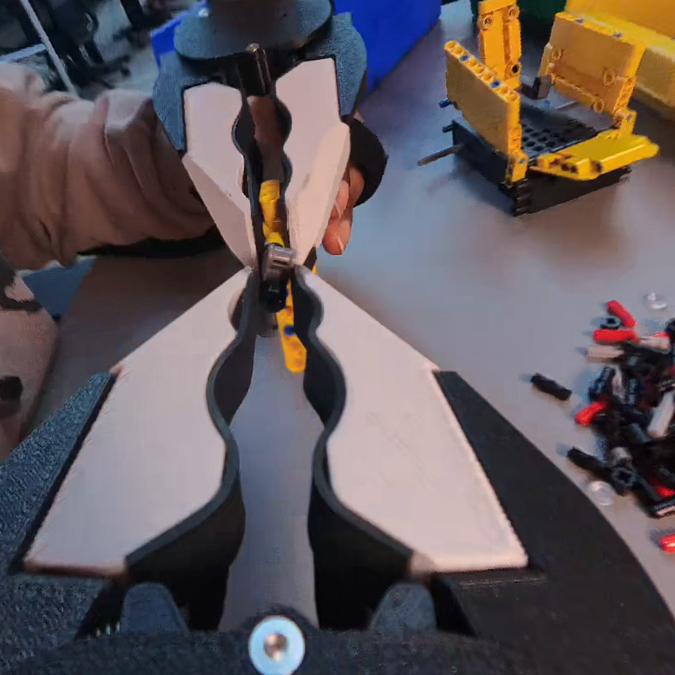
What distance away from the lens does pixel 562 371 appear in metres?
0.238

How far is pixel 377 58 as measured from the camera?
1.623 feet

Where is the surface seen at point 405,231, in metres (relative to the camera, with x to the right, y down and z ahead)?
(0.043, -0.070, 0.334)

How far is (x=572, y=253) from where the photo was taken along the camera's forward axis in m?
0.288

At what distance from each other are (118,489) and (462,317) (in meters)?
0.226

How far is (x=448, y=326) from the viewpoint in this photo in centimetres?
27.0

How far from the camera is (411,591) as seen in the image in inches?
2.44

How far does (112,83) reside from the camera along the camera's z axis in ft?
11.128

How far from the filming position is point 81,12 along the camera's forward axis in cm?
313.8

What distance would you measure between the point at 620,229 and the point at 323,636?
29.9 centimetres

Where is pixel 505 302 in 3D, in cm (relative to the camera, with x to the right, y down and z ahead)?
(8.6, -1.9, 27.3)

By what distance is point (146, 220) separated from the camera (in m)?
0.358

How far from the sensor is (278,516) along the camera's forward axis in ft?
0.704

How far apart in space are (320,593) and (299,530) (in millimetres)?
26

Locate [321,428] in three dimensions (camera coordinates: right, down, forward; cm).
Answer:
(-0.9, 4.3, 24.1)
